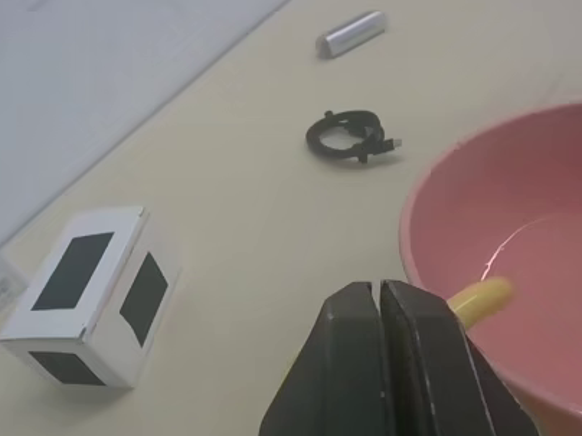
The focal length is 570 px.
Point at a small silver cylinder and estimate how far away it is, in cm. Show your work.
Position in the image: (343, 38)
Opposite edges: (318, 52), (384, 16)
Size in the image = √((384 − 318)² + (52 − 16)²) = 75 px
True size ≈ 8.3 cm
Depth = focal length × true size / size in the image = 570 × 8.3 / 75 = 63.1 cm
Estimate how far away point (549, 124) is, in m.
0.23
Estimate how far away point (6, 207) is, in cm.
57.1
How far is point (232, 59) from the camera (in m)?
0.72
